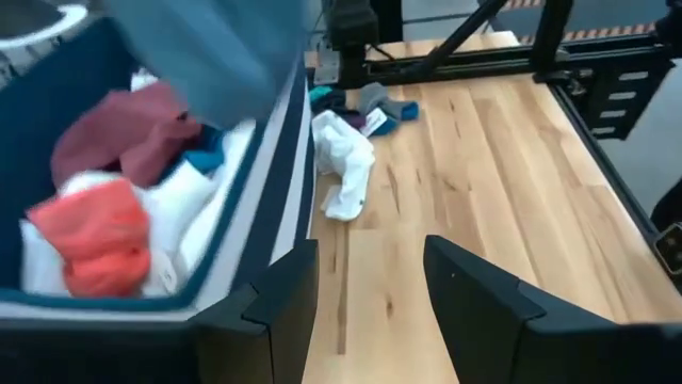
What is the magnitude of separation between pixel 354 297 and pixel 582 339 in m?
0.383

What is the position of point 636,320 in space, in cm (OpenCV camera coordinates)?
(30.7, 13.1, 35.8)

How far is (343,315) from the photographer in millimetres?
401

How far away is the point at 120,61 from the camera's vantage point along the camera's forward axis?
45.6 cm

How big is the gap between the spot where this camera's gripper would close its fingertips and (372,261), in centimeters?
34.1

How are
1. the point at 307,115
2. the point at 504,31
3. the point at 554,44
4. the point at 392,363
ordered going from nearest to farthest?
the point at 392,363
the point at 307,115
the point at 554,44
the point at 504,31

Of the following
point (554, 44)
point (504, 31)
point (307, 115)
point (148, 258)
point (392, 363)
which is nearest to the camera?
point (148, 258)

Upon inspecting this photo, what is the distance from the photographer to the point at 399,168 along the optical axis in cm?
55.0

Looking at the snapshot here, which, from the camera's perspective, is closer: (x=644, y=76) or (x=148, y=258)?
(x=148, y=258)

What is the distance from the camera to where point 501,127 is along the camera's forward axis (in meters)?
0.583

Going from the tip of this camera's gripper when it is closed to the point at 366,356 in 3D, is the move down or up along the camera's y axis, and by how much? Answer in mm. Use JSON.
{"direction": "down", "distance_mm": 152}

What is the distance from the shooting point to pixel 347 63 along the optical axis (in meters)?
0.688

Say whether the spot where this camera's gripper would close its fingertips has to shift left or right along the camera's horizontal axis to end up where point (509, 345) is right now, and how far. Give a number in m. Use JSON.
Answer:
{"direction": "right", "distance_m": 0.020}

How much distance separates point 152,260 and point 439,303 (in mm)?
271

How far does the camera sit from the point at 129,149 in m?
0.349

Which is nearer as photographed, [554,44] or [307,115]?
[307,115]

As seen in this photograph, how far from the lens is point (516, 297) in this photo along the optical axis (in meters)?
0.067

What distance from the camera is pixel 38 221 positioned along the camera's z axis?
0.274m

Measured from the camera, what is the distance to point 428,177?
528 millimetres

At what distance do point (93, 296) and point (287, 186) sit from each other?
18.1 cm

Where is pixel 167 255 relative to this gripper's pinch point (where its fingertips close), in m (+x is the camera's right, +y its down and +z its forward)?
(-0.157, 0.031, 0.178)

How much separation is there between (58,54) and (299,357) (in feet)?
1.564

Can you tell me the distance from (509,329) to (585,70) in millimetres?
785

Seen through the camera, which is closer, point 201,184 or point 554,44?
point 201,184

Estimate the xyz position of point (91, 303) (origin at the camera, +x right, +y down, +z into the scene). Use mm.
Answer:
(-116, 50, 157)

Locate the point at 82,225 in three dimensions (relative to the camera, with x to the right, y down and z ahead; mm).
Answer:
(-213, 24, 279)

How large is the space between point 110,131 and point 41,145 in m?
0.084
